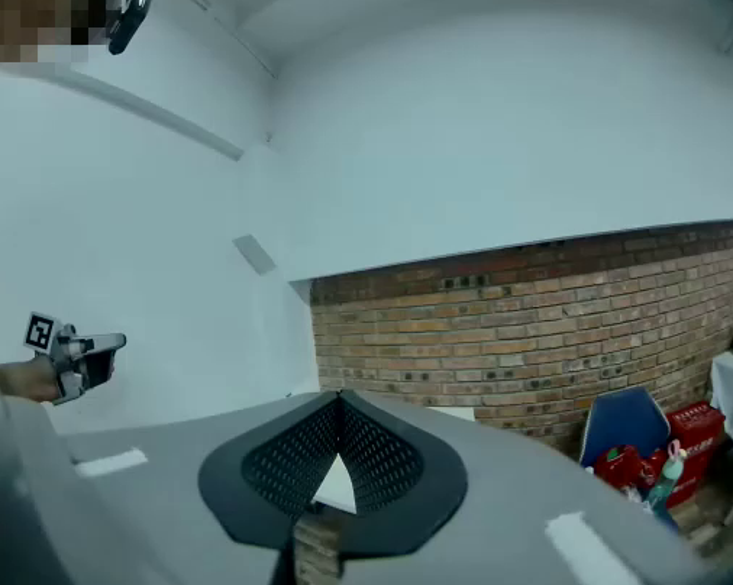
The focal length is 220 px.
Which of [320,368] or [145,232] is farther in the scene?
[320,368]

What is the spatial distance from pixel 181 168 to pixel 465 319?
1408mm

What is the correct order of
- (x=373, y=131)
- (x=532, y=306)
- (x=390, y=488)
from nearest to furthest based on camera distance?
1. (x=390, y=488)
2. (x=532, y=306)
3. (x=373, y=131)

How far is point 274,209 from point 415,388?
1114mm

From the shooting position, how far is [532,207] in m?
0.670

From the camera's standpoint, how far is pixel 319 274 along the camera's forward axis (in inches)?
38.86

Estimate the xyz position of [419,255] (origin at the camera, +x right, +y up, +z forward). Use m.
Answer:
(0.204, 0.141, 0.827)

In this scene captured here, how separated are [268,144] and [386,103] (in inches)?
28.82

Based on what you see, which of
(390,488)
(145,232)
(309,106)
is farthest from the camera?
(309,106)

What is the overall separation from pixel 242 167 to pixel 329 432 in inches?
50.25

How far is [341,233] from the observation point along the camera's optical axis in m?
0.942

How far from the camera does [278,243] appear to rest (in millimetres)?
1016

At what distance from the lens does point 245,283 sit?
38.38 inches

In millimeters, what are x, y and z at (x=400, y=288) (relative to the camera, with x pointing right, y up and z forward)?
(157, 17, 1007)

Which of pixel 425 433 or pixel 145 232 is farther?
pixel 145 232

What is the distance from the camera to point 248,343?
0.938 meters

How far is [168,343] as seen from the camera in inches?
24.23

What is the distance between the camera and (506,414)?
824mm

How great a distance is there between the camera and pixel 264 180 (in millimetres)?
949

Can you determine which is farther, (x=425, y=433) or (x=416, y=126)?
(x=416, y=126)

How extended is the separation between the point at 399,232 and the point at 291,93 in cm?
121.8

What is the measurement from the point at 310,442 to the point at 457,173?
937 mm

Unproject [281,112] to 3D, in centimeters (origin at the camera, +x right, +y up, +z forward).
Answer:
(-51.6, 115.3, 108.3)
